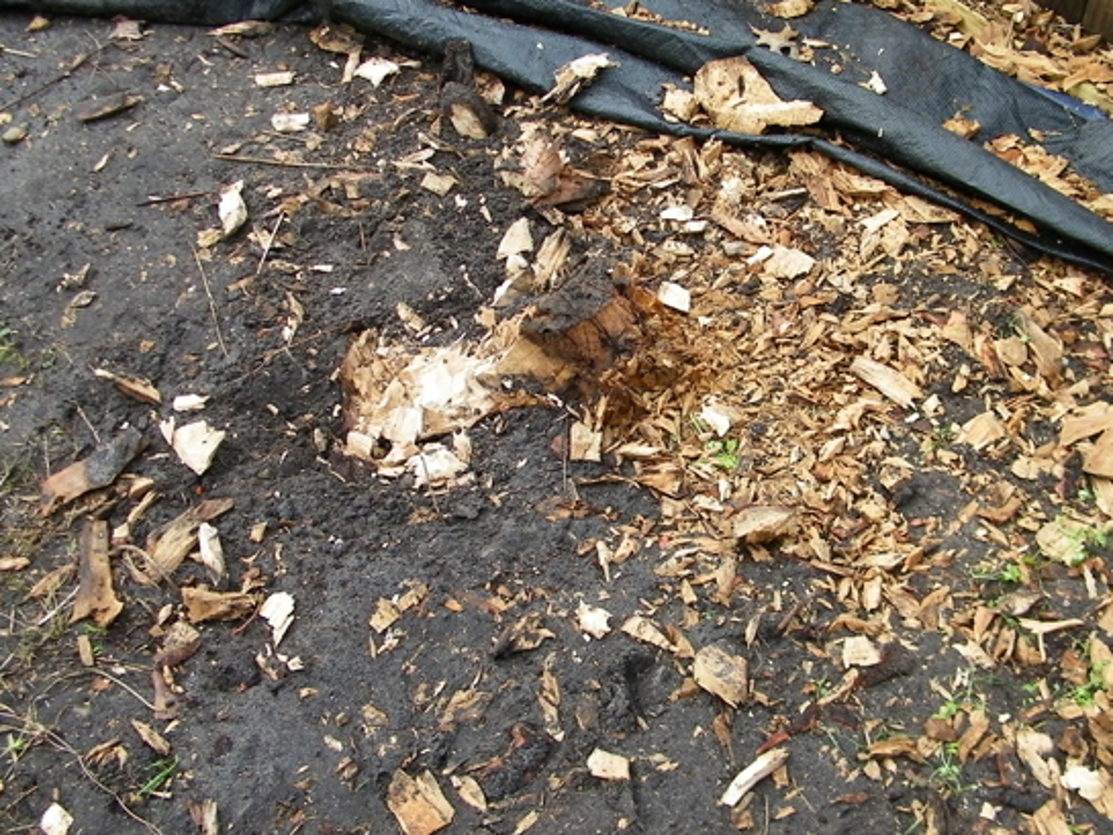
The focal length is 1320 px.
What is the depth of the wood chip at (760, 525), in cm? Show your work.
Endpoints: (731, 524), (796, 524)
Real span ≈ 7.1 cm
Apparent span = 796 − 731 = 65 px
Depth = focal length × real span ÷ apparent span = 1320 × 7.1 ÷ 65 = 144.2 cm
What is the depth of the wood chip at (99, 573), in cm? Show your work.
Endpoints: (106, 522), (96, 625)
Real span ≈ 12.4 cm
Apparent span = √((106 − 96)² + (625 − 522)²) = 103 px
Depth = focal length × real span ÷ apparent span = 1320 × 12.4 ÷ 103 = 158.9 cm
